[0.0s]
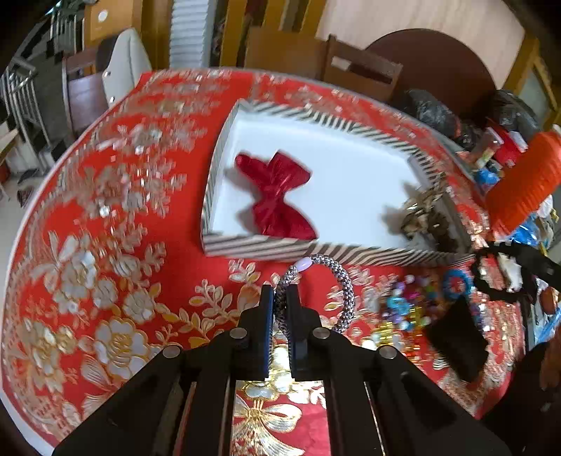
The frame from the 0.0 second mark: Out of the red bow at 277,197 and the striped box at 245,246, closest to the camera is the striped box.
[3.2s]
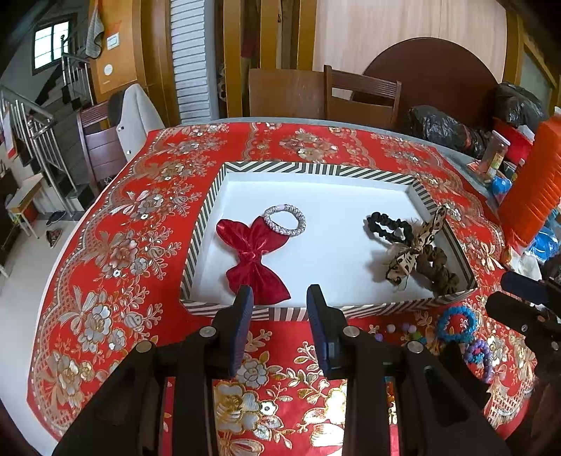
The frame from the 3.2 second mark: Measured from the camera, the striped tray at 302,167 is 31.8 centimetres away.
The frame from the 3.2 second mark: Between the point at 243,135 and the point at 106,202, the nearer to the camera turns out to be the point at 106,202.
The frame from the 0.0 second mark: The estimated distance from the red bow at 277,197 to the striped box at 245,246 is 6.2 centimetres.
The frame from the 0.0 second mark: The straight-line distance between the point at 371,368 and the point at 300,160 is 24.3 centimetres.
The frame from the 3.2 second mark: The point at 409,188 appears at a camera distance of 33.5 centimetres.
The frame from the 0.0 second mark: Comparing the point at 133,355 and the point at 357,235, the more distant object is the point at 357,235.
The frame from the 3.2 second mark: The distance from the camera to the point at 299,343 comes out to 18.0 centimetres.
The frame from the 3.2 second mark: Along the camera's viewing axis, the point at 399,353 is 6.2 centimetres out.
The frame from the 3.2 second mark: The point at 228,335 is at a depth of 8.4 centimetres.
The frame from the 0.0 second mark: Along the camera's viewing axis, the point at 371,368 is 6.2 centimetres out.
